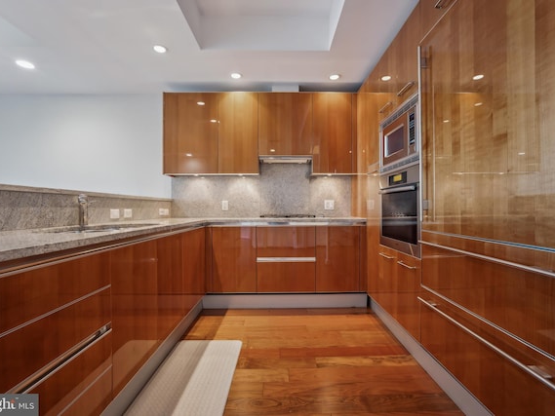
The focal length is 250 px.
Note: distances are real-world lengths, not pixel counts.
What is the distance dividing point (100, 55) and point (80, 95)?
128 centimetres

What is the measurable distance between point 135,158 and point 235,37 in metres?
2.04

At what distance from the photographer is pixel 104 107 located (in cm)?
327

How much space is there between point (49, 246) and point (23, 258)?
0.20 ft

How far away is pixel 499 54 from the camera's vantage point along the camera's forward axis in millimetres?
953

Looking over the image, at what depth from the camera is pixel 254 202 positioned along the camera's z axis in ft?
10.2

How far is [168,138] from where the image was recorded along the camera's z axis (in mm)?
2800

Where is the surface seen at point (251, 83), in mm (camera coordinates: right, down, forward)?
(-297, -1419, 2809)

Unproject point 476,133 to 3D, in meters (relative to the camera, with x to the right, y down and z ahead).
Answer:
(0.88, -0.33, 1.07)

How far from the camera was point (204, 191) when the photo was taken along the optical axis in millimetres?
3135

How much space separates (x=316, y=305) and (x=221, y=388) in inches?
52.7

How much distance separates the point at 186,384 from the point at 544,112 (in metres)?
2.08

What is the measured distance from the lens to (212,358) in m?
1.71

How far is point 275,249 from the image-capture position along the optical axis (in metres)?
2.53

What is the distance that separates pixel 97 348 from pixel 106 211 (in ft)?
4.23

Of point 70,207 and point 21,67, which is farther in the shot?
point 21,67

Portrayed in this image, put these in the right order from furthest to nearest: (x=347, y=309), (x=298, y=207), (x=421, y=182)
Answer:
1. (x=298, y=207)
2. (x=347, y=309)
3. (x=421, y=182)

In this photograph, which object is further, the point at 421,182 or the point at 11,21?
the point at 11,21

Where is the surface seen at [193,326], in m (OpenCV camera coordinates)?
(-0.74, 1.05, 2.18)

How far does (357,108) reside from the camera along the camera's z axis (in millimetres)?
2743

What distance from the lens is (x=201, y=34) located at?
7.19 ft

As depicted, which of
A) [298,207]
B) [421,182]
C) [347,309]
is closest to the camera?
[421,182]

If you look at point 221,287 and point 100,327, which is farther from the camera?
point 221,287
